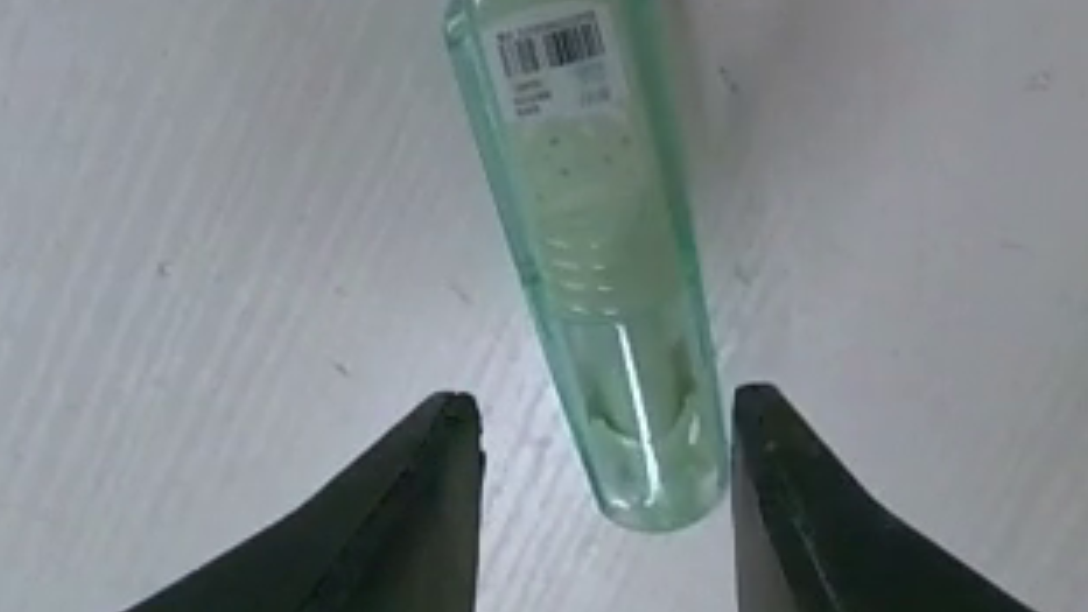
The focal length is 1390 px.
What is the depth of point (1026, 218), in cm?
20.5
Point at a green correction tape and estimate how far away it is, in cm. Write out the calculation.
Pixel: (557, 33)
Edges: (519, 267), (689, 215)
Size in pixels = √((689 - 519)² + (267 - 215)²) = 178 px
Real size ≈ 2.5 cm
Distance from the camera = focal length · real size / size in pixels = 1390 · 2.5 / 178 = 19.5 cm
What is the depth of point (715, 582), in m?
0.218
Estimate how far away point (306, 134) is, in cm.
18.9
